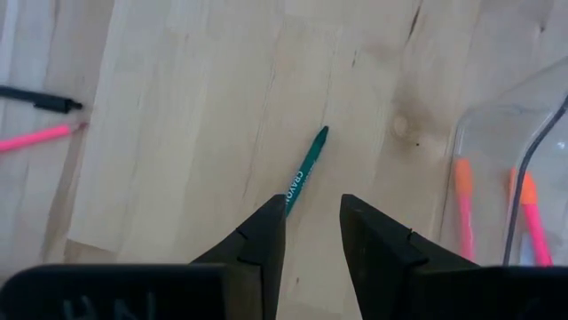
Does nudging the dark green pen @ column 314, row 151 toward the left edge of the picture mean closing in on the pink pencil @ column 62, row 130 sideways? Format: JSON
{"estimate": "yes"}
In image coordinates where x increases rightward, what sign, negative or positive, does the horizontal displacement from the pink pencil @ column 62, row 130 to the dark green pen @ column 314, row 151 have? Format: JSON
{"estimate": "positive"}
